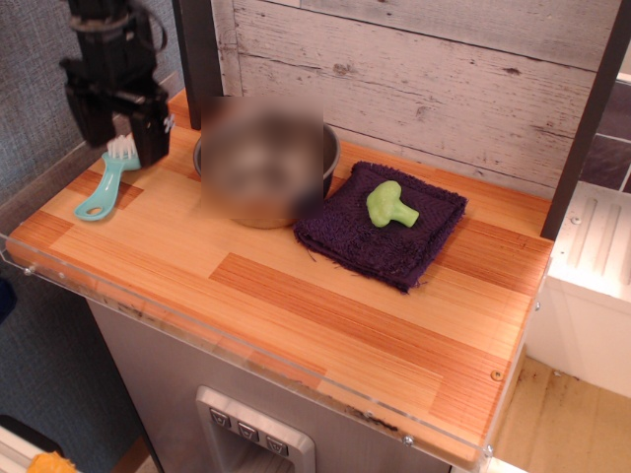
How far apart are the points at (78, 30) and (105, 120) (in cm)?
10.0
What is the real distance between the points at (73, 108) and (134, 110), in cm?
5.8
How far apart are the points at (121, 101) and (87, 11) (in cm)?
7.2
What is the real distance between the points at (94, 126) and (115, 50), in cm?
8.3
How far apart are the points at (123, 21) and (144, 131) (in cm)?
7.6
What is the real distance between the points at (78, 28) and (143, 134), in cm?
8.2
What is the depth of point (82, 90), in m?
0.46
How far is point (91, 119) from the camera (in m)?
0.47
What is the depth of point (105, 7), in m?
0.40
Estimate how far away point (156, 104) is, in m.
0.43
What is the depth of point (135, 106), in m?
0.45
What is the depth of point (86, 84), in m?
0.46
